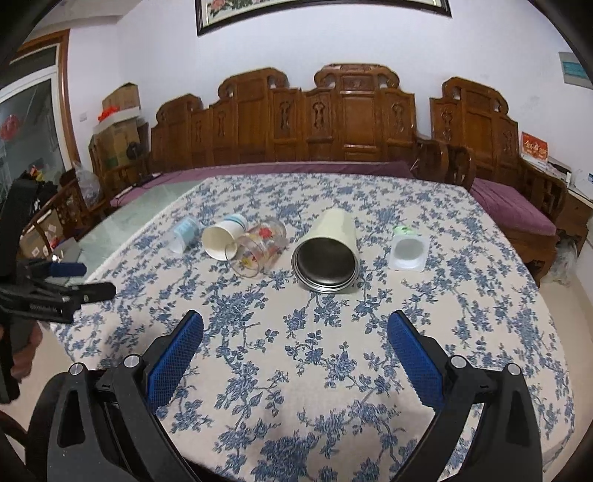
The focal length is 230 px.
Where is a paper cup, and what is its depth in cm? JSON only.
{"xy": [219, 235], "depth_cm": 39.0}
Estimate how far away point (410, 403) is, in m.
0.177
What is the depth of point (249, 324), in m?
0.290
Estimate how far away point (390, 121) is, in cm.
112.6
